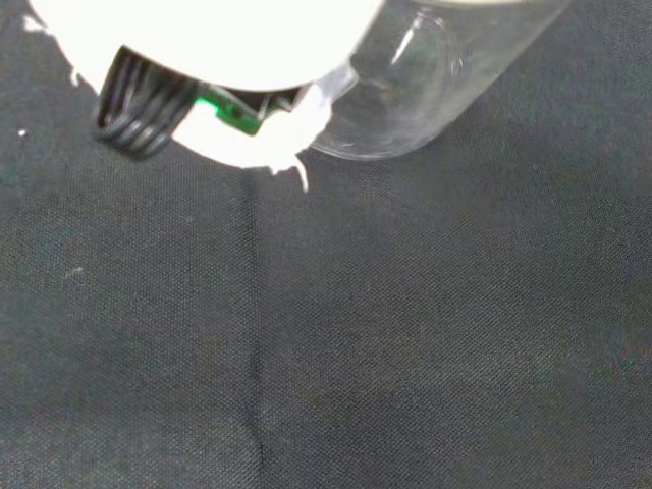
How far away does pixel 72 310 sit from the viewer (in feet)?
0.495

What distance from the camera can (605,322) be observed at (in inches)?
6.96

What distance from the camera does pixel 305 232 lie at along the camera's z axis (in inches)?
6.68

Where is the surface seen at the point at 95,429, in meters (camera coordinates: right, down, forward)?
(-0.053, 0.042, 0.142)

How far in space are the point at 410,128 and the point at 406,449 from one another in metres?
0.085

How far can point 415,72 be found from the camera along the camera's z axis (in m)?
0.148

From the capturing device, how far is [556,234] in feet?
0.605

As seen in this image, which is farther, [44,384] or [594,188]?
[594,188]

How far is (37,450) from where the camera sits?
13.9 centimetres

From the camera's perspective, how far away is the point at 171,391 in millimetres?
148

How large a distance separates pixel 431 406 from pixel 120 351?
7.8 cm

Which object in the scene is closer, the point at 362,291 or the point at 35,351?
the point at 35,351

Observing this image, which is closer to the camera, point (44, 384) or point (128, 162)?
point (44, 384)

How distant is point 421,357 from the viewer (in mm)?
163

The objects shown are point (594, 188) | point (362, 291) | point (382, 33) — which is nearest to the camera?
point (382, 33)

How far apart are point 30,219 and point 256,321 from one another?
0.062 m

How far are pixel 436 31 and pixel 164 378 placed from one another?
0.101 m

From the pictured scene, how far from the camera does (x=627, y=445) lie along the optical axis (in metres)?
0.164

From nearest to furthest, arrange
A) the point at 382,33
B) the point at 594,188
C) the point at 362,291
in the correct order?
the point at 382,33 → the point at 362,291 → the point at 594,188

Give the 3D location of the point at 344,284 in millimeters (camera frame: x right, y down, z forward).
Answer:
(4, 11, 166)

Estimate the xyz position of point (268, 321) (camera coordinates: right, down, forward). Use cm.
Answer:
(-1.5, 1.9, 15.9)

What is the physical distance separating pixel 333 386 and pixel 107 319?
58mm

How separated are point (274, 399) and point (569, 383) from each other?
0.260ft
